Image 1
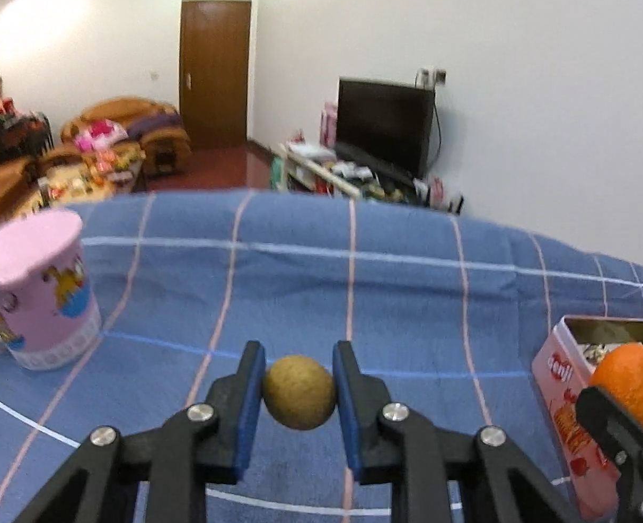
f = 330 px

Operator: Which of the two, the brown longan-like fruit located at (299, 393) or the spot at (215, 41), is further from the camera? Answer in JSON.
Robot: {"estimate": "spot at (215, 41)"}
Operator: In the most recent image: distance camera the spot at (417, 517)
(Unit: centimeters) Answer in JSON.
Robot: {"estimate_cm": 4.5}
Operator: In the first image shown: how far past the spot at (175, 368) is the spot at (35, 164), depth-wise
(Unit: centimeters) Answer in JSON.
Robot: {"estimate_cm": 193.6}
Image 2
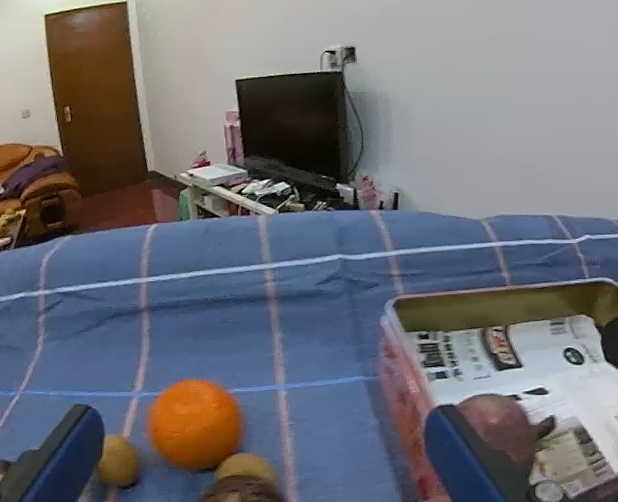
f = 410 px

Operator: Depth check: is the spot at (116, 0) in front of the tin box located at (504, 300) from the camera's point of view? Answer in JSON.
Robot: {"estimate": false}
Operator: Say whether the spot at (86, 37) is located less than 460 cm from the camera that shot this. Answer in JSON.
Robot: {"estimate": true}
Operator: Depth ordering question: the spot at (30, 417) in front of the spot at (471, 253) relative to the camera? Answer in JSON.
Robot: {"estimate": true}
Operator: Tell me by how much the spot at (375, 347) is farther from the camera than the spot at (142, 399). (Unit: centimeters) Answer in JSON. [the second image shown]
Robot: {"estimate_cm": 4.1}
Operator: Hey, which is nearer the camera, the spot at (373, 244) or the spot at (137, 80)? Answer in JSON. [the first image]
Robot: {"estimate": "spot at (373, 244)"}
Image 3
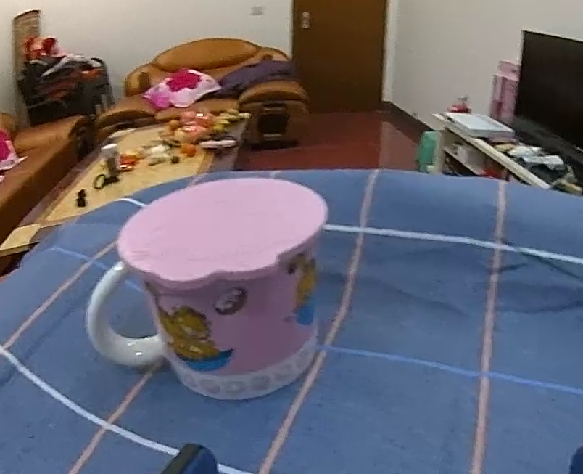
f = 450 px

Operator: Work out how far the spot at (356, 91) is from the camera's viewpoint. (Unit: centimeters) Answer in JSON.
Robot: {"estimate_cm": 421.0}
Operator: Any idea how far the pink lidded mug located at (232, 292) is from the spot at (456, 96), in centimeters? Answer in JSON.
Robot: {"estimate_cm": 301.4}
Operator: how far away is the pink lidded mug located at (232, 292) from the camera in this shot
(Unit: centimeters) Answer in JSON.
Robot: {"estimate_cm": 18.1}
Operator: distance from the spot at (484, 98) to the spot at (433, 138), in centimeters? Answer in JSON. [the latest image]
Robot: {"estimate_cm": 44.9}
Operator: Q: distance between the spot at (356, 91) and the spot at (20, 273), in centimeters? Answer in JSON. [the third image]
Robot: {"estimate_cm": 426.2}
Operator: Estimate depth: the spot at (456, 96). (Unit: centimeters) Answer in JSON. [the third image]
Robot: {"estimate_cm": 279.8}
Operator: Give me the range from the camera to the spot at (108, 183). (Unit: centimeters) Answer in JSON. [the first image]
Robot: {"estimate_cm": 141.2}
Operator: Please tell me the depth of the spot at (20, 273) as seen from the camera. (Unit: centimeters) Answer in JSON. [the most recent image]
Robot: {"estimate_cm": 28.6}
